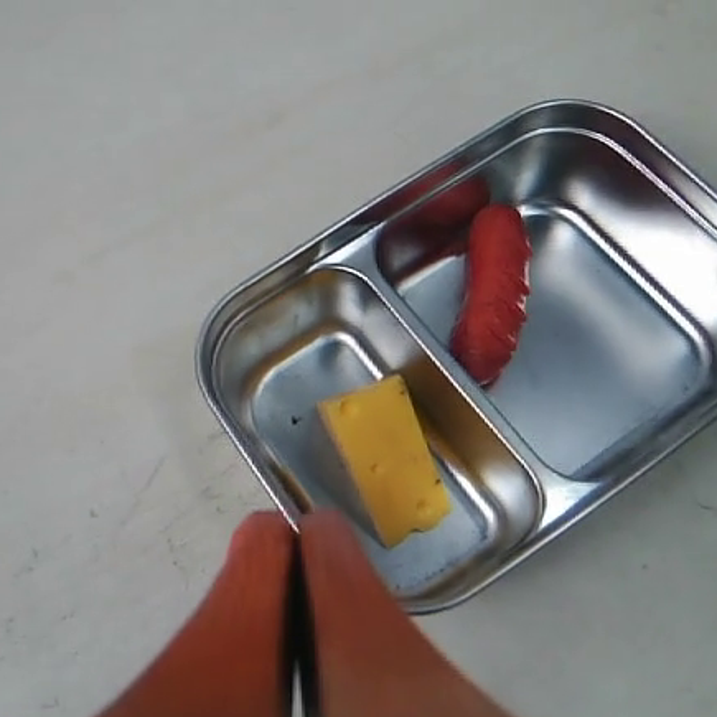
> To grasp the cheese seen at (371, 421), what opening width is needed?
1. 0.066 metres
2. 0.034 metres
2
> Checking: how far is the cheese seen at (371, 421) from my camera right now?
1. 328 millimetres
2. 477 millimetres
1
